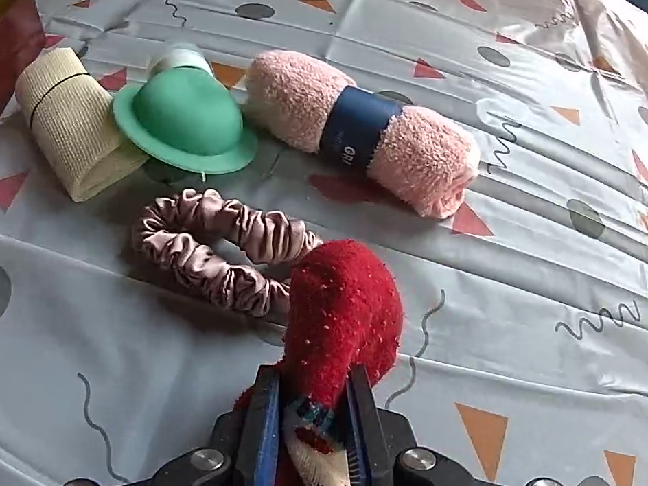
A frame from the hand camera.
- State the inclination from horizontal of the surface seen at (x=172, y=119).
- 22°
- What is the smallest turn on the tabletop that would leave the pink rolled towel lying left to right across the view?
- 26°
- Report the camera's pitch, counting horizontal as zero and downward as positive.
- 56°
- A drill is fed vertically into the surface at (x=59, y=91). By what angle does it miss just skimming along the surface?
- 81°
